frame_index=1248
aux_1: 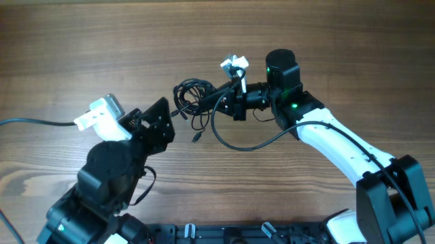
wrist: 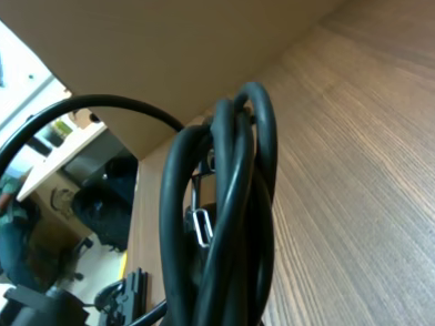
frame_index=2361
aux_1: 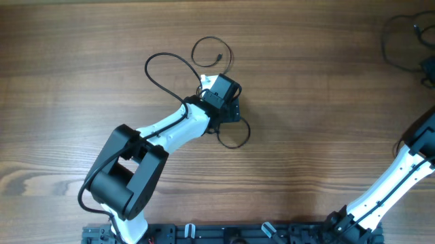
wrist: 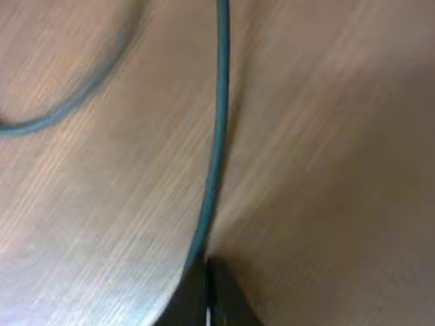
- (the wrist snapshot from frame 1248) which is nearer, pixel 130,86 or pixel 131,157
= pixel 130,86
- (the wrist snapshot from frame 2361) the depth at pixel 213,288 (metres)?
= 0.07
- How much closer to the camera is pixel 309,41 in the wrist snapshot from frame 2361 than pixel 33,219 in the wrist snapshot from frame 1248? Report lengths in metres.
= 2.27
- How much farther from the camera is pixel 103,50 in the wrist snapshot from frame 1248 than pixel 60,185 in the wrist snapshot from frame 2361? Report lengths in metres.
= 0.63
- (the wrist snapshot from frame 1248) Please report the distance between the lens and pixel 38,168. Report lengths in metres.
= 2.18
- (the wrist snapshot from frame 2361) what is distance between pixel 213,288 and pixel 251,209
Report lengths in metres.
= 0.03
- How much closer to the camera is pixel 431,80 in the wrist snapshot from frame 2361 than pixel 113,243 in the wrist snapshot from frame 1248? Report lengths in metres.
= 2.11
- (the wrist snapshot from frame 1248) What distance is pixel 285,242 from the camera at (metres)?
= 0.41
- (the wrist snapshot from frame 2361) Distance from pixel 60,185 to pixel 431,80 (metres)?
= 0.13
